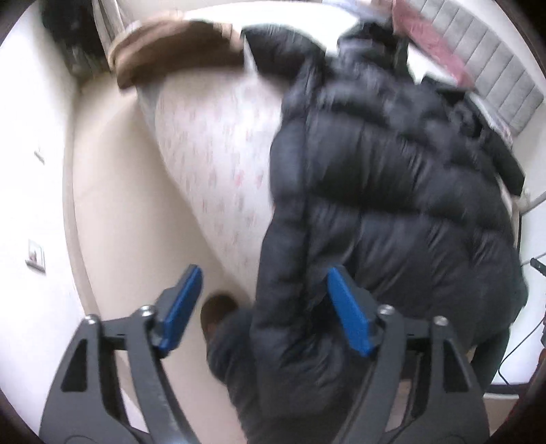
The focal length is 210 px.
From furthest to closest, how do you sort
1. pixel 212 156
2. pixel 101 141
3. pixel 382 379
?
pixel 101 141
pixel 212 156
pixel 382 379

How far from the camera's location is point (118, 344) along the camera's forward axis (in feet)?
0.200

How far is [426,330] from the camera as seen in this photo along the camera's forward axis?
6.1 centimetres

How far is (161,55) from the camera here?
0.303 metres

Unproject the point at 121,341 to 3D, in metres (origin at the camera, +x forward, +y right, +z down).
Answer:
(0.061, -0.061, 0.049)

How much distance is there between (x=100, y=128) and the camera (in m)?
0.855

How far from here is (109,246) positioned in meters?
0.674

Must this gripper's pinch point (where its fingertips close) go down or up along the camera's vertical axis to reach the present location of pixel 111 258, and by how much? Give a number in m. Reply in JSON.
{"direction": "down", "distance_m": 0.113}

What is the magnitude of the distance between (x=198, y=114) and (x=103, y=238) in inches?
27.94

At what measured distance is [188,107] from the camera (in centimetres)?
34.2

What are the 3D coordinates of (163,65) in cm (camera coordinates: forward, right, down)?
(32.7, -23.2, -34.8)

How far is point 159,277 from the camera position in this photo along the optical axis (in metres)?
0.660

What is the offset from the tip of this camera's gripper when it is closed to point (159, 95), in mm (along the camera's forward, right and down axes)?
(231, -241, -315)

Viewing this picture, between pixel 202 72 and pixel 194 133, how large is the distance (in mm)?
176

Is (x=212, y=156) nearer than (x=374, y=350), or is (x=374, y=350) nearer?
(x=374, y=350)

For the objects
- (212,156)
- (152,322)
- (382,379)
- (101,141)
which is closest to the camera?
(382,379)

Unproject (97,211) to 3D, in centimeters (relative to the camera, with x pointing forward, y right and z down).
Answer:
(71.3, -76.5, -4.4)

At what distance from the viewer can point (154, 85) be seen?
356mm

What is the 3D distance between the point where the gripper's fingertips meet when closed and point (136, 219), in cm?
78.4

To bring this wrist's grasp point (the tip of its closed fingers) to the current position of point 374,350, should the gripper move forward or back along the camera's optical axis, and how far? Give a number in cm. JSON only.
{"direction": "back", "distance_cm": 7.0}

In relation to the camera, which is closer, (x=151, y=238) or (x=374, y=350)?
(x=374, y=350)

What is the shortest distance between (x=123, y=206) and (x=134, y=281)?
317mm

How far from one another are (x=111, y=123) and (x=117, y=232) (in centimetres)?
69.9

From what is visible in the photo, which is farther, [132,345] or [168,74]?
[168,74]

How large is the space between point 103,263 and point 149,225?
27.1 cm

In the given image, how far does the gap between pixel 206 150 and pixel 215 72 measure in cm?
21.3

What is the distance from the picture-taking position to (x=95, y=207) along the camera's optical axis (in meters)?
0.718
